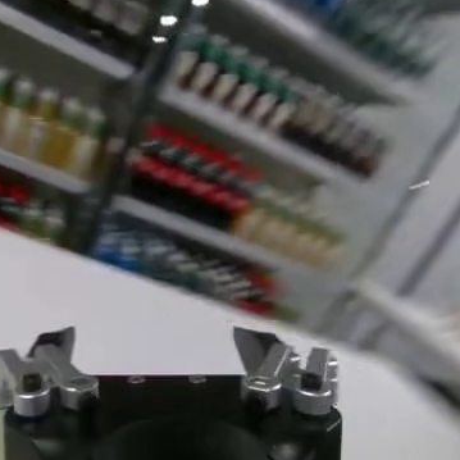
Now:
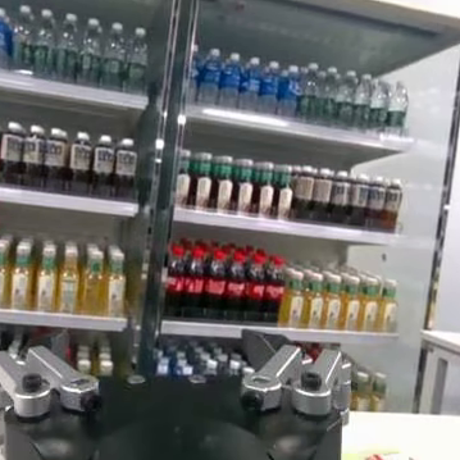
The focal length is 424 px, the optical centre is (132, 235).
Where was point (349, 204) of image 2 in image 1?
[336, 142]
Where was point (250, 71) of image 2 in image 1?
out of view
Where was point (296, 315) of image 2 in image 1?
[249, 230]
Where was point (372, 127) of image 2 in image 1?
[394, 70]
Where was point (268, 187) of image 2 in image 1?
[270, 96]
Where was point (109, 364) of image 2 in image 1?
[60, 223]
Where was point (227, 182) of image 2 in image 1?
[230, 77]
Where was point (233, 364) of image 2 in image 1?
[173, 256]
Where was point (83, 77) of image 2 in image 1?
out of view
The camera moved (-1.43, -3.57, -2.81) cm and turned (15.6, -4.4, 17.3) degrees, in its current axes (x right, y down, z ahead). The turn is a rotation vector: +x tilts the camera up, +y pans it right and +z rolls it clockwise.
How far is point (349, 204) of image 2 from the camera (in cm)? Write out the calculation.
In image 1: (336, 142)
Lens distortion: small
Without the rotation = (336, 142) rotated by (-15.6, 4.4, -17.3) degrees = (348, 195)
Disparity in y = 195 - 204 = -9 px, too small to triangulate
Depth by eye: about 148.1 cm
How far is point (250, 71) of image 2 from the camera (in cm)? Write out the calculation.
In image 1: out of view, so can't triangulate
Depth by eye: about 146.2 cm
